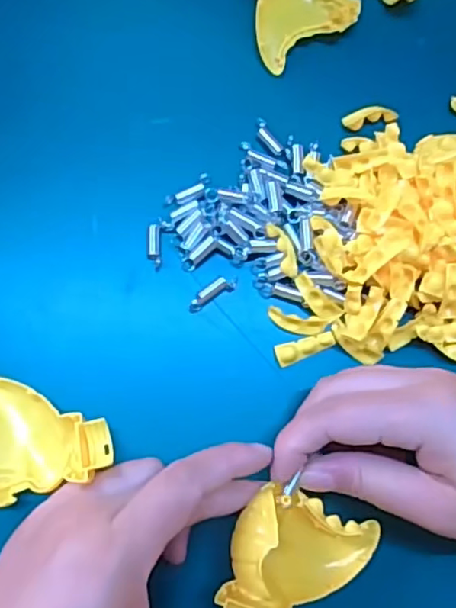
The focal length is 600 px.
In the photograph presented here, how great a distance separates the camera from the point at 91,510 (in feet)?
0.782

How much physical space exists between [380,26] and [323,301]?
0.531 feet

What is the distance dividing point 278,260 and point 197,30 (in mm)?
152

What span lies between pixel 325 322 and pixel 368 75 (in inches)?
5.78

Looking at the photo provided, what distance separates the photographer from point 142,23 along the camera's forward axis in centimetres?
35.9

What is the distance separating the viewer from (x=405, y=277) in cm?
29.5

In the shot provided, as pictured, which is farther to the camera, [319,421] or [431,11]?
[431,11]

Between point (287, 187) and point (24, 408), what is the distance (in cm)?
16.9

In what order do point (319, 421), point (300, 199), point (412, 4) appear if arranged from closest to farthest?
1. point (319, 421)
2. point (300, 199)
3. point (412, 4)

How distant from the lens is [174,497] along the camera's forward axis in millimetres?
234

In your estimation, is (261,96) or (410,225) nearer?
(410,225)

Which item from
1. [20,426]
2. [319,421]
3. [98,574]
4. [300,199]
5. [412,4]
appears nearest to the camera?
[98,574]

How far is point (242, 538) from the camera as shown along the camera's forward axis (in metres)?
0.258

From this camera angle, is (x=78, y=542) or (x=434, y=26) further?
(x=434, y=26)

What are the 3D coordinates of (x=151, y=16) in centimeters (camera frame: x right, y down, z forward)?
(-4.4, -16.5, 35.6)

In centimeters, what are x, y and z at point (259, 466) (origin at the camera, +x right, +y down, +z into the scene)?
(1.4, 7.2, 26.1)

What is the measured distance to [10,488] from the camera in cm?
26.7

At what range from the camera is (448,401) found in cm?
23.3

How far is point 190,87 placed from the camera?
1.231 feet

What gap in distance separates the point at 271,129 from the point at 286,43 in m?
0.052

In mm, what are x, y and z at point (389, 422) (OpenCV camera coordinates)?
(65, 48, 240)

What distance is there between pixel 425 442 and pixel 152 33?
27.7 centimetres

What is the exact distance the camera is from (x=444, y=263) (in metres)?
0.292
